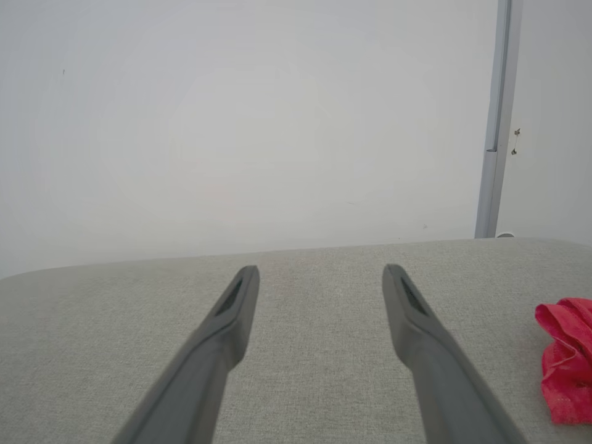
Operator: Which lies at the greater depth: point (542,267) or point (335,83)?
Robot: Point (335,83) is the more distant one.
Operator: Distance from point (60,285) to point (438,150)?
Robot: roughly 70.1 cm
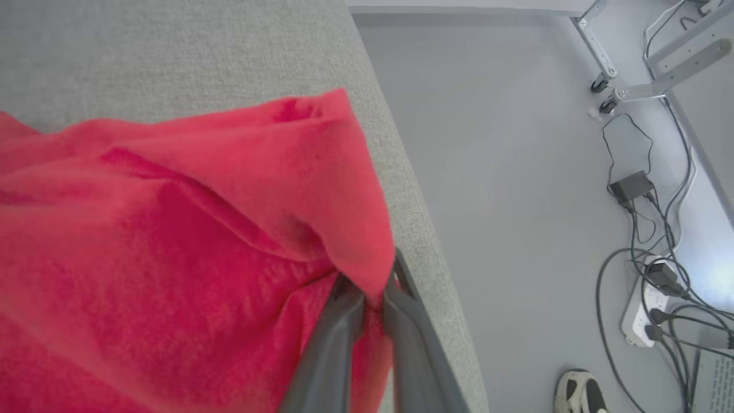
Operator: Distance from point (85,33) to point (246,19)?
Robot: roughly 10.7 cm
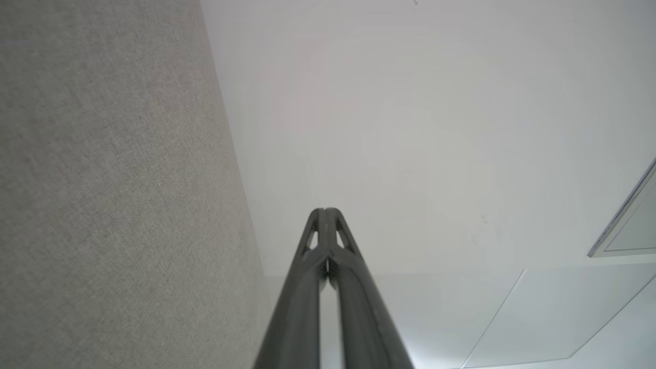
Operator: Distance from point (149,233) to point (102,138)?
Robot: roughly 8.1 cm
